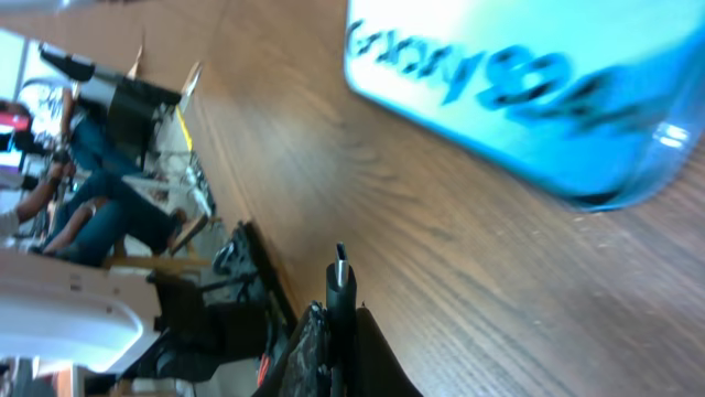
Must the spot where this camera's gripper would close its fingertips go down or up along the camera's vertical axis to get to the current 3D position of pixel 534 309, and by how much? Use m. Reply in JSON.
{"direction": "down", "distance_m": 0.041}

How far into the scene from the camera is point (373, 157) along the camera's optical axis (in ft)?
1.187

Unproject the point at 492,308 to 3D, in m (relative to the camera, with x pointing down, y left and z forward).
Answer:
(0.081, -0.105, 0.259)

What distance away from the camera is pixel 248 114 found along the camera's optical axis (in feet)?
1.852

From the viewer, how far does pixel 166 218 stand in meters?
2.047

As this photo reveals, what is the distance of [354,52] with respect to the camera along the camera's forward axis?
15.79 inches

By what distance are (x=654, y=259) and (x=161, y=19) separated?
78.6 centimetres

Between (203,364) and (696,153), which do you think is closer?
(696,153)

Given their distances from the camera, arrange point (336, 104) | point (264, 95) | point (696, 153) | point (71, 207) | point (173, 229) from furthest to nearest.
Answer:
point (173, 229) → point (71, 207) → point (264, 95) → point (336, 104) → point (696, 153)

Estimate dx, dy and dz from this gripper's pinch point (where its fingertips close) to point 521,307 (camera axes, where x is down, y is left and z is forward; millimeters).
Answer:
(41, -119, 151)

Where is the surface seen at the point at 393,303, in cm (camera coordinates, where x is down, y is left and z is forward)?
(9.6, -4.0, 32.1)

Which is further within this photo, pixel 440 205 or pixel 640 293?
pixel 440 205

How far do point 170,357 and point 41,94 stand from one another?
4.045 m

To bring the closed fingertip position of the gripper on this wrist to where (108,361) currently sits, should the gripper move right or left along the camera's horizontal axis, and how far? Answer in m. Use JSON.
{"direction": "left", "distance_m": 0.183}

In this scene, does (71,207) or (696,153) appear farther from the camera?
(71,207)

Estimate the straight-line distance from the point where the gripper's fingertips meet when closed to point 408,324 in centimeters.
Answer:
23.0

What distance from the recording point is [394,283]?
323 millimetres

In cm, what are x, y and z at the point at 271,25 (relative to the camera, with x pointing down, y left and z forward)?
(-26.6, 12.1, 55.4)

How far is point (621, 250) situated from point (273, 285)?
0.352 m

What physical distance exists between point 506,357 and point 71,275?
31.9cm

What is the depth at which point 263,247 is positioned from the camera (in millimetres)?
477

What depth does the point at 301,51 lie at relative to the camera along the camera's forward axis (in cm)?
48.3

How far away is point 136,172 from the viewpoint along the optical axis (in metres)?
3.048

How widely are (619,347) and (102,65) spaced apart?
2.745ft

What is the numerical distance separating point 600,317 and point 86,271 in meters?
0.361

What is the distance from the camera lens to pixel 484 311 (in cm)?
26.4

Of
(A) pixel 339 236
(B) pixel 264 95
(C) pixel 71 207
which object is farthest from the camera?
(C) pixel 71 207
